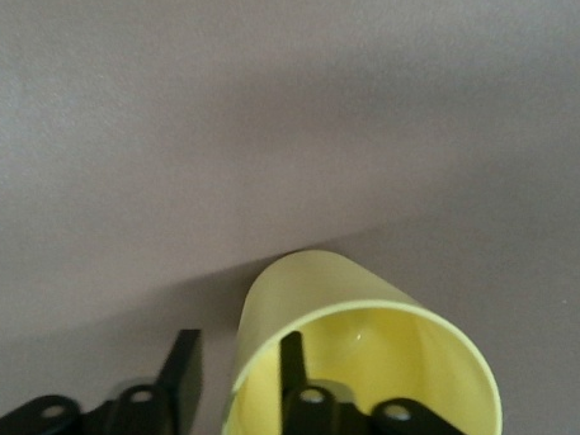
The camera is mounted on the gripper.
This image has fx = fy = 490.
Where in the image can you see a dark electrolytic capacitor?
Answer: Dark electrolytic capacitor not visible.
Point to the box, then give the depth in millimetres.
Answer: Not in view.
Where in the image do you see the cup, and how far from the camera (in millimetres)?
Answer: (367, 353), 199mm
